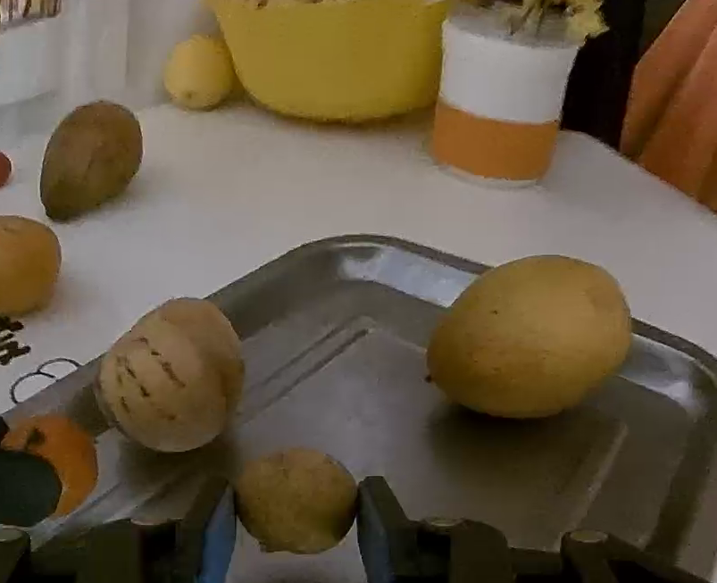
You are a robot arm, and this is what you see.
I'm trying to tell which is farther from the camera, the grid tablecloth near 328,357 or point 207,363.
Not found.
From where this photo was taken, how far away is point 387,63 (centimeters)? Leave out the unit.
41.3
Locate the big yellow-green fruit and estimate the distance from the camera (centimeters).
530,335, 19.8cm
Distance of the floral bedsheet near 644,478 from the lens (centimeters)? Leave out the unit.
Not in view.
Give the pixel coordinates of a small brownish-yellow fruit.
295,500
From the camera's point of view, which is nearer: point 312,85 or point 293,433?
point 293,433
Please identify which of the orange near 62,455 and point 245,142 is nearest the camera.
orange near 62,455
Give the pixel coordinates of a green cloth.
No green cloth in this image.
